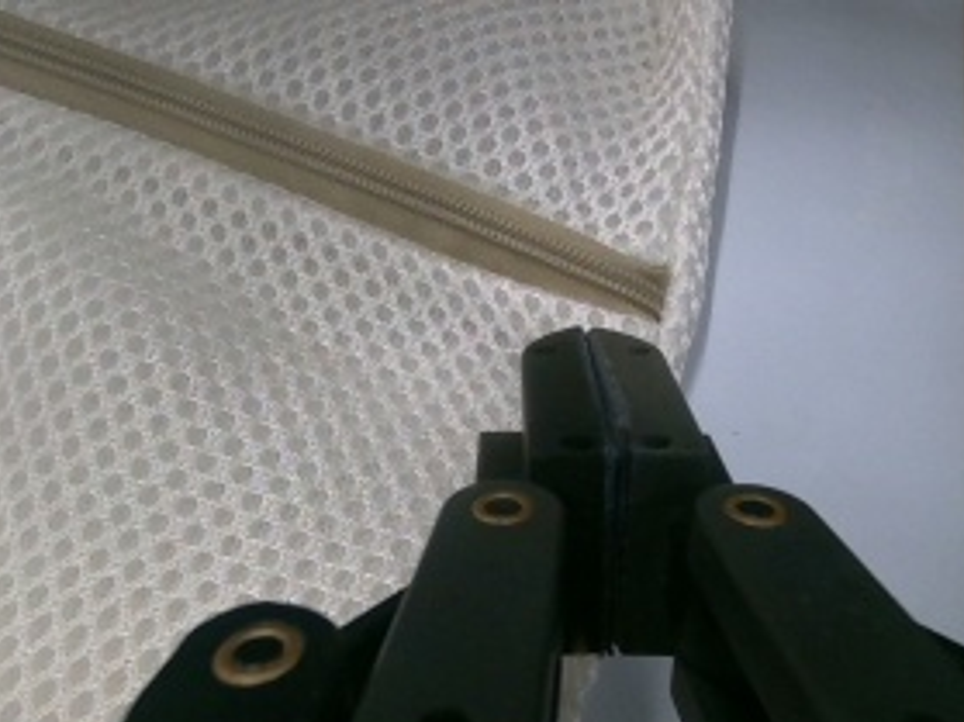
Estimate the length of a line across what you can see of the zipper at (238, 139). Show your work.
True size ≈ 1.2 cm
Opposite edges: (229, 164), (251, 106)
Size in pixels = sqrt((251 - 229)^2 + (164 - 106)^2) = 62 px
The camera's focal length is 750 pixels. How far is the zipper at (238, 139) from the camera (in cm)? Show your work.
Depth = focal length * true size / size in pixels = 750 * 1.2 / 62 = 14.5 cm
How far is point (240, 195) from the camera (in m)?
0.139
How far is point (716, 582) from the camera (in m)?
0.067
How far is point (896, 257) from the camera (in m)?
0.135
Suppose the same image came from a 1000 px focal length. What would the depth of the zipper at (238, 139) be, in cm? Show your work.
Depth = focal length * true size / size in pixels = 1000 * 1.2 / 62 = 19.4 cm
